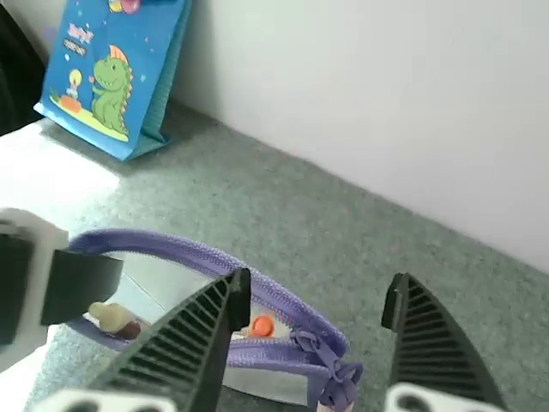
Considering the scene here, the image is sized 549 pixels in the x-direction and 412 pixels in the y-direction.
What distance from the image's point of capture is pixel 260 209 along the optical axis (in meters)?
0.475

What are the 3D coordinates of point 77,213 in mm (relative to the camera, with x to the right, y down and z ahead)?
(-242, 8, 456)

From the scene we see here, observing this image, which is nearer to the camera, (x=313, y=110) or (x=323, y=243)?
(x=323, y=243)

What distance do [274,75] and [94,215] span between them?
0.274 metres

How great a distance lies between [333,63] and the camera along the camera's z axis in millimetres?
425

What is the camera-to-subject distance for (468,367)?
3.37 inches

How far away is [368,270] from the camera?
1.370 feet

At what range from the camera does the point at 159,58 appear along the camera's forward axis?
18.58 inches

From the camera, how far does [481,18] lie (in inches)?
12.64

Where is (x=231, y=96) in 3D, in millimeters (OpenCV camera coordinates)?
(-74, -156, 550)

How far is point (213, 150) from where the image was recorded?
552 mm

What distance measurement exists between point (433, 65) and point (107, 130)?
0.407m

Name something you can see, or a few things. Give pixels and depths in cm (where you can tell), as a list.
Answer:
- blue paper bag (120, 68): 49.4 cm
- white wall (387, 93): 41.0 cm
- pouch (163, 274)

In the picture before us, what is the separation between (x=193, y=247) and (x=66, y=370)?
249 mm

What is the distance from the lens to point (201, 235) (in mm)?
441

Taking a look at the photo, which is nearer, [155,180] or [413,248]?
[413,248]

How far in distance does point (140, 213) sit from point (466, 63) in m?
0.378
